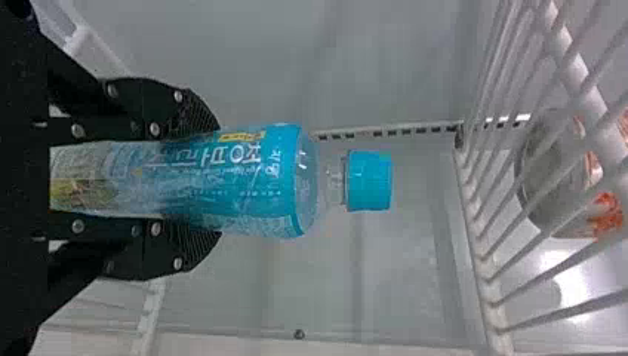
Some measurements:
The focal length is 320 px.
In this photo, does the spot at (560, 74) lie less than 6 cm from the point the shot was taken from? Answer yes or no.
no
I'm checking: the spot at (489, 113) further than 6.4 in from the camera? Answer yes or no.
yes
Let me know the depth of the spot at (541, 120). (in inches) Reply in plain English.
Seen from the camera, the spot at (541, 120) lies at a depth of 6.0 in.
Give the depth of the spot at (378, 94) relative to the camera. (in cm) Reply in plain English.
The distance between the lens and the spot at (378, 94) is 27.9 cm.
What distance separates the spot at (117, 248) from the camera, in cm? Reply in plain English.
The z-distance from the camera to the spot at (117, 248) is 11.8 cm.
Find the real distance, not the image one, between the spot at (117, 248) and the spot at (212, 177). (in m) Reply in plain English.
distance from the spot at (117, 248) to the spot at (212, 177) is roughly 0.043 m
